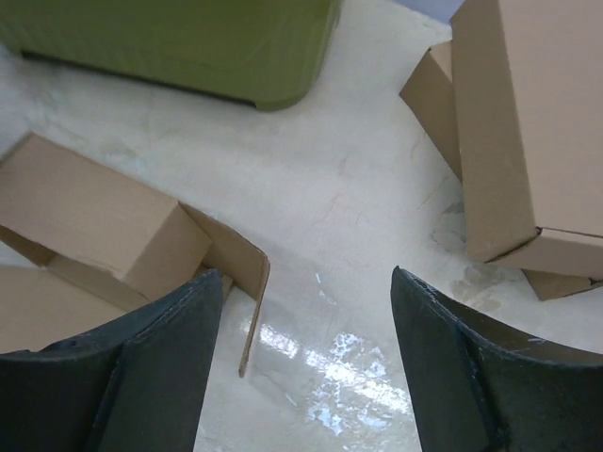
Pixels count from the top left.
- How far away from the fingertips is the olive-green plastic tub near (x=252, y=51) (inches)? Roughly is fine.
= 9
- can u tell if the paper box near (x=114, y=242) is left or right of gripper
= left
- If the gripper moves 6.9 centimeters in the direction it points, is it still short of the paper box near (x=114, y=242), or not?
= No.
